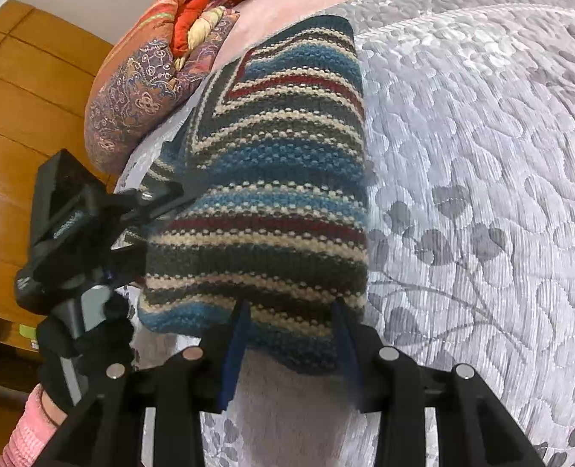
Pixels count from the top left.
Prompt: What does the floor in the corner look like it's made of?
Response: It looks like it's made of wood.

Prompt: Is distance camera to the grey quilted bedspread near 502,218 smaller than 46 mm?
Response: No.

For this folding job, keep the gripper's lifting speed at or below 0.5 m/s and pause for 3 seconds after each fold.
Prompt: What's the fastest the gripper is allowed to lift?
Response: The gripper may lift at up to 0.5 m/s.

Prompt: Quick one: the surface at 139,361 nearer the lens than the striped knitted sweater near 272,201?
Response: No.

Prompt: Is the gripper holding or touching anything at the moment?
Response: Its black fingers are at the bottom edge of the striped knitted item and seem to be touching or pinching it.

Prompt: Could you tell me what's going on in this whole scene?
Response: A folded, striped knitted garment lies on a pale grey quilted cover, with black gripper fingers reaching its lower edge. Behind it are some patterned and orange-red fabrics, and a wooden surface shows at the upper left. A black device and part of someone's arm appear on the left side.

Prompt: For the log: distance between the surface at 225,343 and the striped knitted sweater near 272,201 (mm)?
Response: 79 mm.

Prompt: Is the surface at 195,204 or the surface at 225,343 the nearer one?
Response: The surface at 225,343.

